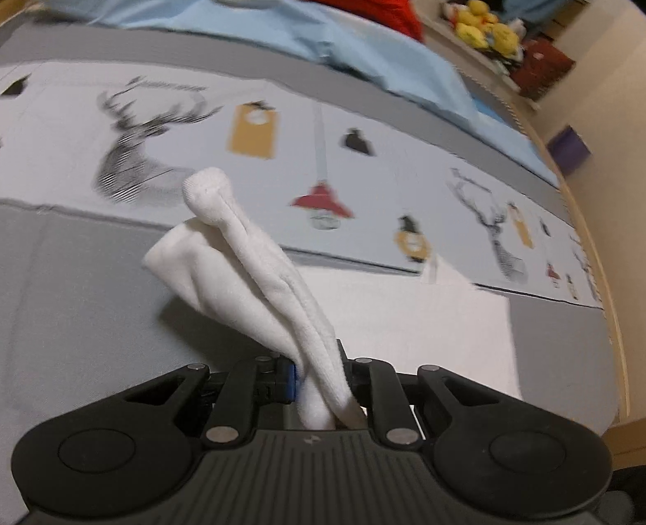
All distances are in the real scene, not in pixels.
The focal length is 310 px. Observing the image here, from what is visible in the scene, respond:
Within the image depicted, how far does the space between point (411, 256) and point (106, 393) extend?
383 millimetres

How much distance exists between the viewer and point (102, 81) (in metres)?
0.326

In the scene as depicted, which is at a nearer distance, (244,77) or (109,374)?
(109,374)

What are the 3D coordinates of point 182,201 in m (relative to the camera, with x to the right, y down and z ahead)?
(-0.149, -0.066, 0.300)

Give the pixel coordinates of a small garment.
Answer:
(257,284)

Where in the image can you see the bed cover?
(76, 284)

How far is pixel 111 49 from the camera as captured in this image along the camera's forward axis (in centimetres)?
36.6

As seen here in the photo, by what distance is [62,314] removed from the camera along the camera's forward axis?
197mm

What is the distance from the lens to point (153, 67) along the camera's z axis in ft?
1.252

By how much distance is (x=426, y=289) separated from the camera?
0.378 metres

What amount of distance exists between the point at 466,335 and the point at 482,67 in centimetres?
138.3

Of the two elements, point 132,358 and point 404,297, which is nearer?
point 132,358

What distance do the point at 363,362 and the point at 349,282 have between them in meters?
0.228

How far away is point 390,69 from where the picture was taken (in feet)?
2.041

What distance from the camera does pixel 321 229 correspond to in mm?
360

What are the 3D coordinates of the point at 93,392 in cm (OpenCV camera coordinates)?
(-18.9, 10.6, 18.4)

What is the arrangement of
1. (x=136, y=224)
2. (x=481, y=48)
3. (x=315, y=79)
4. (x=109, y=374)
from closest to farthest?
(x=109, y=374)
(x=136, y=224)
(x=315, y=79)
(x=481, y=48)

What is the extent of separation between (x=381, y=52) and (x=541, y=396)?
79.8 cm

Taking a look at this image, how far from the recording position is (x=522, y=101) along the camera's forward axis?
47.71 inches
